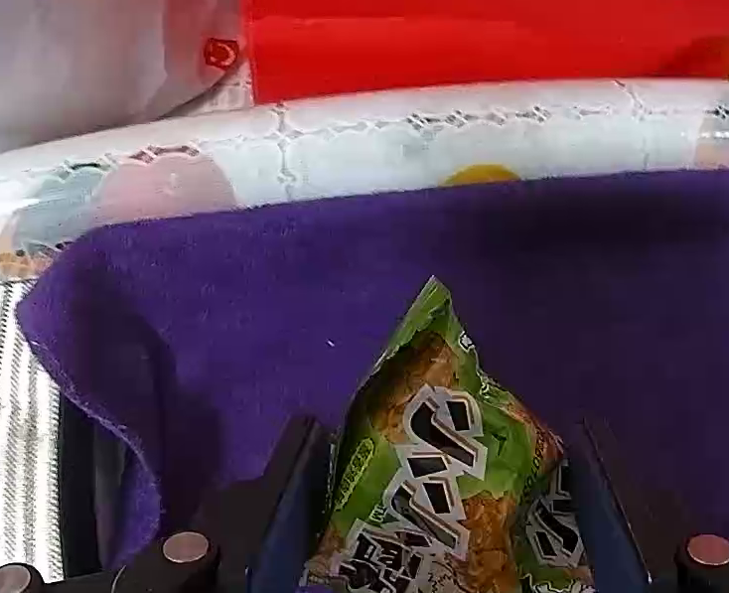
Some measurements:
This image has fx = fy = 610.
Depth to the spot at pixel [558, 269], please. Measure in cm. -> Approximately 20.2 centimeters.
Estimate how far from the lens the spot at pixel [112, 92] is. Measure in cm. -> Roughly 19.9 centimeters from the viewpoint.
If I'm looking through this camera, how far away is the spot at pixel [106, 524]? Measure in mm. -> Looks like 138 millimeters.
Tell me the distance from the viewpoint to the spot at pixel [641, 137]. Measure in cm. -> 19.3 centimeters from the camera.
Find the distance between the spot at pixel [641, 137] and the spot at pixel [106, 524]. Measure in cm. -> 20.5 centimeters or so.
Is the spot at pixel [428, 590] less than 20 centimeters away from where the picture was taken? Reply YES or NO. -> YES.
